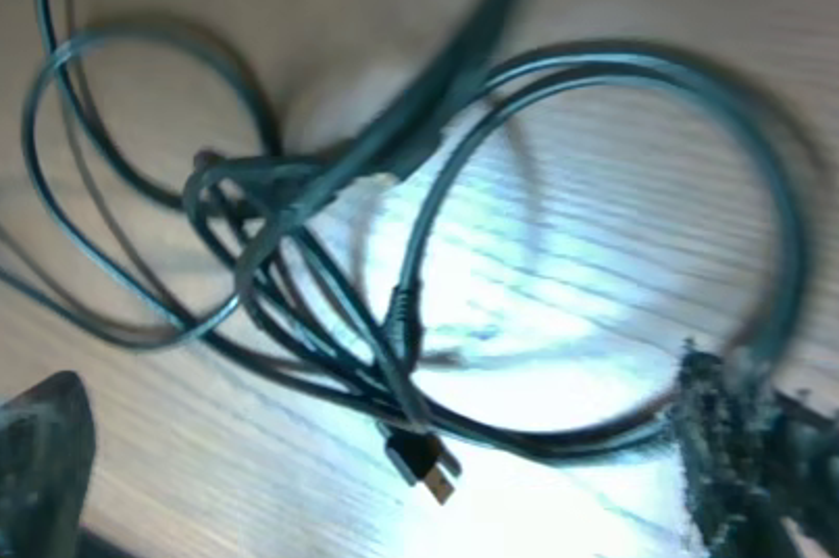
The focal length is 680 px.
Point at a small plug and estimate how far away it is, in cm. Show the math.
Position in the image: (427, 467)
Opposite edges: (399, 429), (451, 494)
Size in pixels = sqrt((451 - 399)^2 + (494 - 429)^2) = 83 px
Real size ≈ 3.5 cm
Distance = focal length * real size / size in pixels = 680 * 3.5 / 83 = 28.7 cm
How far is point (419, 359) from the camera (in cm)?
26.7
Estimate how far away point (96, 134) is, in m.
0.308
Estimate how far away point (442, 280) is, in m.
0.256
